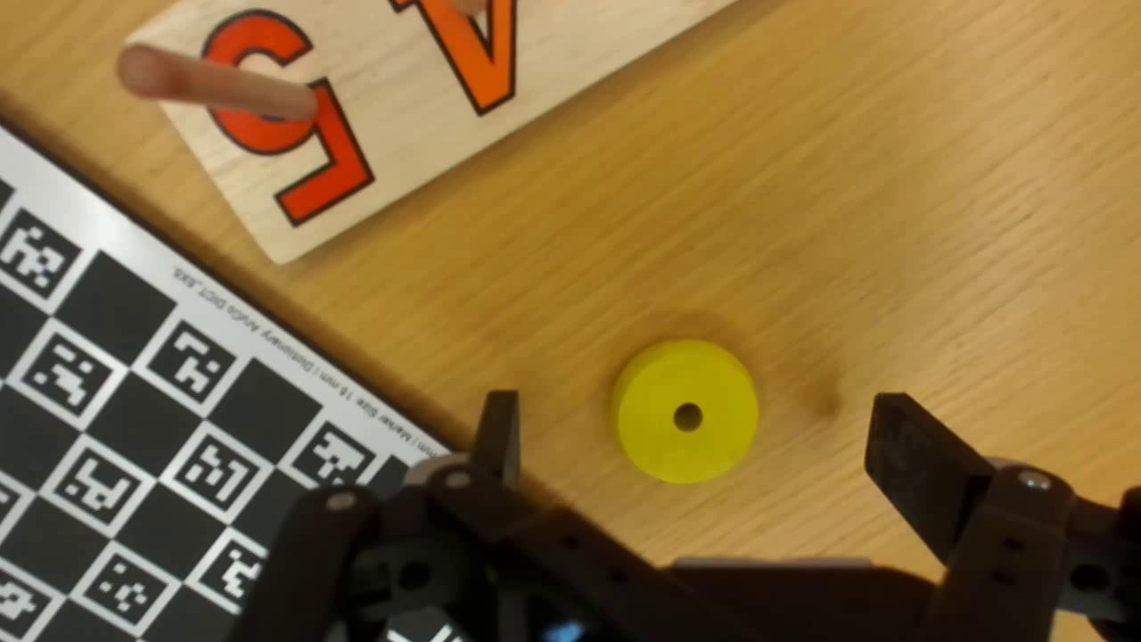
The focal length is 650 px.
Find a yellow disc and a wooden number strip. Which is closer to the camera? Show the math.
Yellow disc: pixel (686, 458), depth ~ 16.4 cm
Wooden number strip: pixel (400, 116), depth ~ 13.6 cm
Depths: 13.6 < 16.4
Closer: wooden number strip
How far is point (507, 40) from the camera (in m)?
0.133
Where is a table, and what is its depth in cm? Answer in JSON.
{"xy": [891, 223], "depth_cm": 15.6}
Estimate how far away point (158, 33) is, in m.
0.131
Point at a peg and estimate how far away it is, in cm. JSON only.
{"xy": [213, 86], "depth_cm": 9.6}
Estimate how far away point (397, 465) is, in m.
0.164
